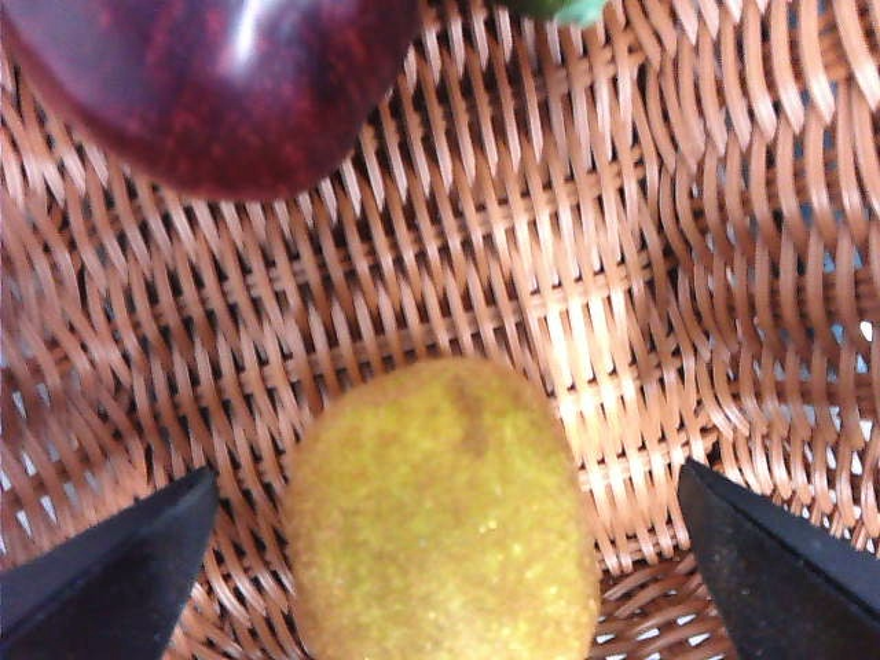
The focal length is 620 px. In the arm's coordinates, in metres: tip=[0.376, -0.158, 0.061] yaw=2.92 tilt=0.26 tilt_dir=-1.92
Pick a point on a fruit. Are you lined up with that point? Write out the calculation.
Fruit: at (440, 516)
Going straight down, the gripper lands at: (455, 480)
Error right in the picture ~ -0.003 m
Error up in the picture ~ 0.000 m
Picture right, in the arm's axes = (cos(yaw), sin(yaw)) = (cos(2.92), sin(2.92)) = (-0.976, 0.220)
Picture up, in the arm's axes = (-sin(yaw), cos(yaw)) = (-0.220, -0.976)
Move = error right * picture right + error up * picture up = -0.003 * (-0.976, 0.220) + 0.000 * (-0.220, -0.976) = (0.003, -0.001) m
Target = tip + move = (0.376, -0.158) + (0.003, -0.001) = (0.379, -0.159) m
Length of the move = sqrt(0.003**2 + (-0.001)**2) = 0.003 m
Lined up (within 0.02 m)? 0.003 < 0.02, so yes
